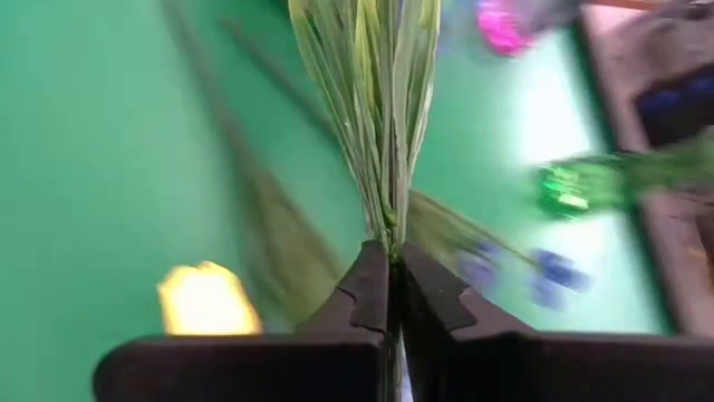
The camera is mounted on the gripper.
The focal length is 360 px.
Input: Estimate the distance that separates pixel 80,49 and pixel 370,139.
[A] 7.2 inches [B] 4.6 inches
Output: A
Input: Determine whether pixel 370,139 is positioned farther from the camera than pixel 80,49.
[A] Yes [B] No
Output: B
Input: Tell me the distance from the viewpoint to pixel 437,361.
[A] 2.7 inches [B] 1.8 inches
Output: A
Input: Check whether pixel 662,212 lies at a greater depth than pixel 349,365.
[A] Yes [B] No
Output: A
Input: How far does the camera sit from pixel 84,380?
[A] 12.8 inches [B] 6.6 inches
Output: B
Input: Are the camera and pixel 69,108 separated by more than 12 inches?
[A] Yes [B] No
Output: B
